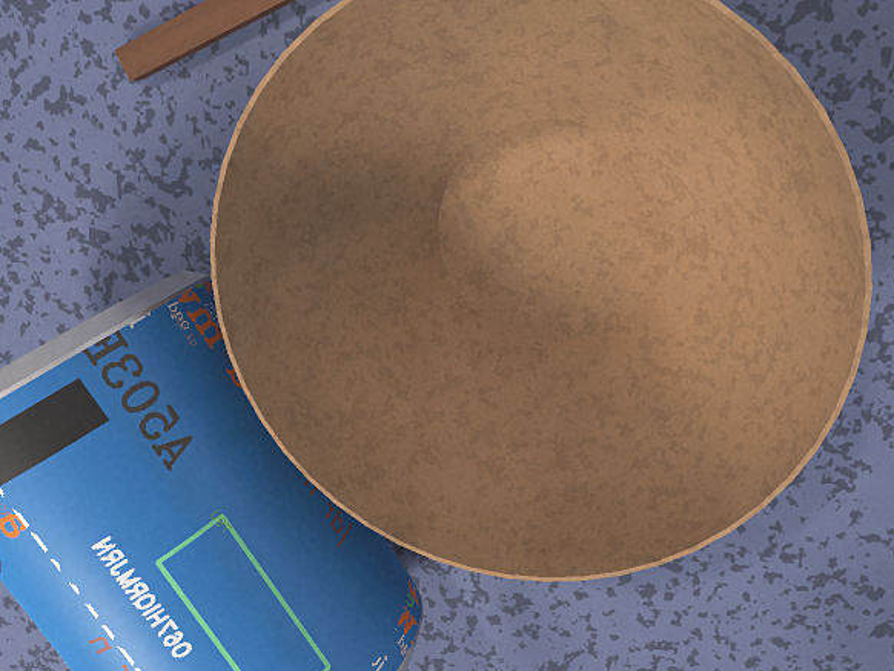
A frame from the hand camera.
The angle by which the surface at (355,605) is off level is 74°.
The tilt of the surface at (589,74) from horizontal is 49°.
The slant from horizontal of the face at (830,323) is 71°.
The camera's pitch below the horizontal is 65°.
